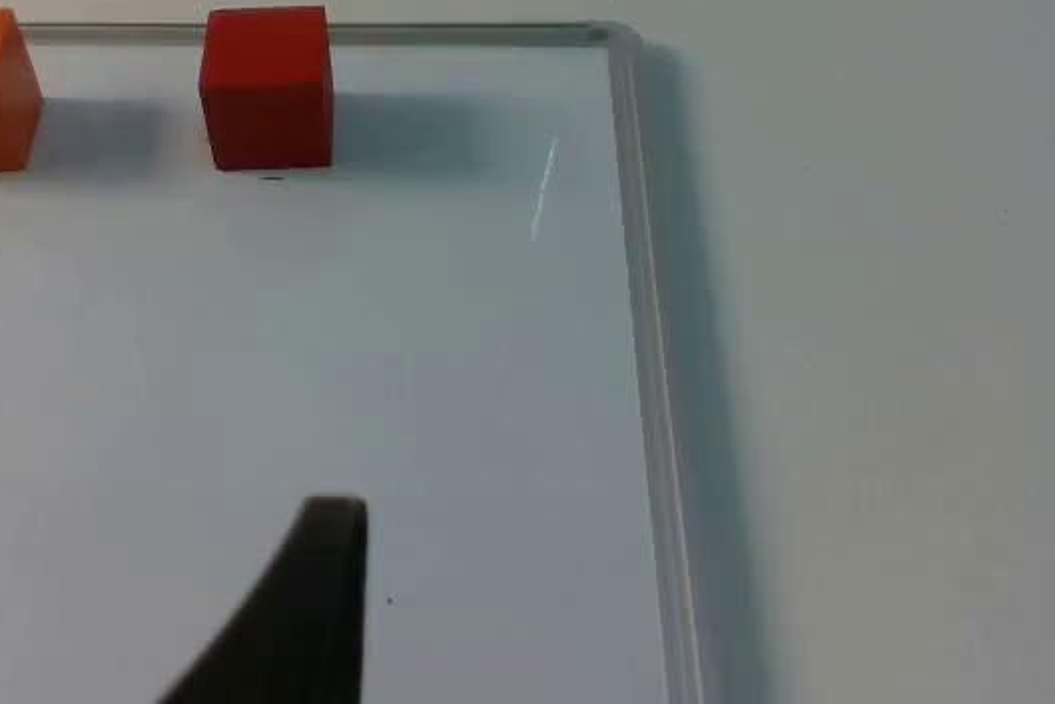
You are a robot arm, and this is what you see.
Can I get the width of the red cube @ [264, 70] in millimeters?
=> The red cube @ [264, 70]: about 52 millimetres.
